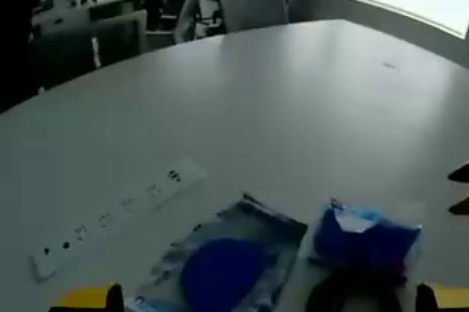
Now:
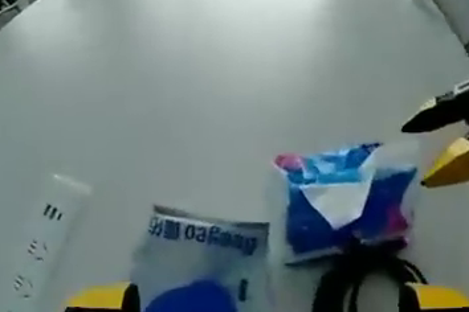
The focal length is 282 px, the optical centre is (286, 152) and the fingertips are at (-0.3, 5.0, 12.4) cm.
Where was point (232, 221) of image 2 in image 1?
[287, 217]
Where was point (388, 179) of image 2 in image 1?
[395, 230]
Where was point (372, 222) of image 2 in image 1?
[379, 254]
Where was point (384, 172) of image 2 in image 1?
[393, 225]
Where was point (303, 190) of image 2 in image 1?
[334, 212]
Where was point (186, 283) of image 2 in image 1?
[242, 239]
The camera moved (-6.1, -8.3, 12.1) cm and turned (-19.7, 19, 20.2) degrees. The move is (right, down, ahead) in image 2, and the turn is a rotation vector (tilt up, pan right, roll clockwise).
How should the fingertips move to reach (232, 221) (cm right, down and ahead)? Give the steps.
Same point in image 1: (287, 217)
Lens distortion: small
Corrected for the turn = (287, 217) rotated by (19.7, -19, -20.2) degrees = (198, 133)
Shift in y = 133 - 221 = -88 px
Pixels from centre = 133 - 152 = -19 px
Depth = (focal length × move down - pixels from centre × move ahead) / shift = (282 × (-8.3) - (-19) × 12.1) / (-88) = (-2340.6 - (-229.9)) / (-88) = -2110.7 / (-88) = 24.0 cm
Right of the camera ≈ -4.7 cm
Down from the camera ≈ 6.1 cm
Offset = (right, down, depth) - fingertips = (-4.7, 6.1, 24.0) - (-0.3, 5.0, 12.4) = (-4.4, 1.1, 11.6) cm
Between the fingers? no
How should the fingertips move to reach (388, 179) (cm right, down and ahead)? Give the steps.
Same point in image 1: (395, 230)
Lens distortion: too large to triangulate
Depth ≈ 24.1 cm
Right of the camera ≈ 9.2 cm
Down from the camera ≈ 2.4 cm
Offset = (right, down, depth) - fingertips = (9.2, 2.4, 24.1) - (-0.3, 5.0, 12.4) = (9.5, -2.6, 11.7) cm
Between the fingers? no
